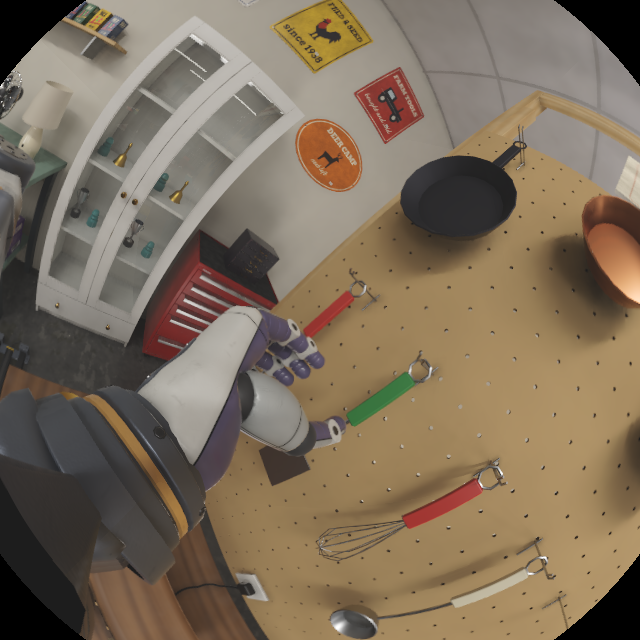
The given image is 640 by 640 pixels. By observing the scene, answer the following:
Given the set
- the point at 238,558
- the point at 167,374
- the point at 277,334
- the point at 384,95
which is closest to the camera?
the point at 167,374

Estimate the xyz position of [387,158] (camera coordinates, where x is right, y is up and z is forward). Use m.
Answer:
(0.544, 1.302, 1.569)

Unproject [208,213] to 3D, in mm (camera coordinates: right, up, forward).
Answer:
(-753, 719, 1383)

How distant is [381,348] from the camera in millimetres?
369

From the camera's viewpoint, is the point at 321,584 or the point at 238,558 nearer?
the point at 321,584

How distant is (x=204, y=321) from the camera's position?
139.5cm

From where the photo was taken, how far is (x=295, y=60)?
32.19 inches

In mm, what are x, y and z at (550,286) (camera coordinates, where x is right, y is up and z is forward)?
(338, 49, 232)

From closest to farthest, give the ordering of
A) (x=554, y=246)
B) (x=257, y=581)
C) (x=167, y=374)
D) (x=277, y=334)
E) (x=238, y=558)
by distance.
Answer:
1. (x=167, y=374)
2. (x=277, y=334)
3. (x=554, y=246)
4. (x=257, y=581)
5. (x=238, y=558)

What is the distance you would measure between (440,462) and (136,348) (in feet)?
6.48

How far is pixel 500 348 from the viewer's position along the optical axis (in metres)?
0.26

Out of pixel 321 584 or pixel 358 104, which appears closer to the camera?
pixel 321 584

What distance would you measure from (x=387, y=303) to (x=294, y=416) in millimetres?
321

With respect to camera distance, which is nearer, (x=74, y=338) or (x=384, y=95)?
(x=74, y=338)

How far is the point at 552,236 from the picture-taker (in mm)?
240

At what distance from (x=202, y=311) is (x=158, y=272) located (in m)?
0.38

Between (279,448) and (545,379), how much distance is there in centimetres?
33.1

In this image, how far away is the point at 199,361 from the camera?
0.08m

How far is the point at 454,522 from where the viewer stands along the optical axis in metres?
0.20

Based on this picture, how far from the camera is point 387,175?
5.544ft

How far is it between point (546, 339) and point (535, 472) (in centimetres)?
17.9

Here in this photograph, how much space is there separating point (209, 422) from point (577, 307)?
1.396ft

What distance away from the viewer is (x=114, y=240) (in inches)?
34.41
